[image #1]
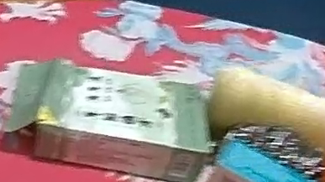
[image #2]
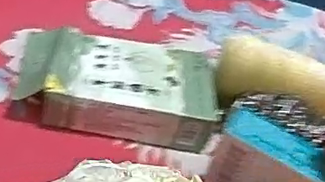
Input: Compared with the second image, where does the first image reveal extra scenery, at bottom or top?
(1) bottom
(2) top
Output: 2
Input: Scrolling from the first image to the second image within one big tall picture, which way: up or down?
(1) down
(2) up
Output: 1
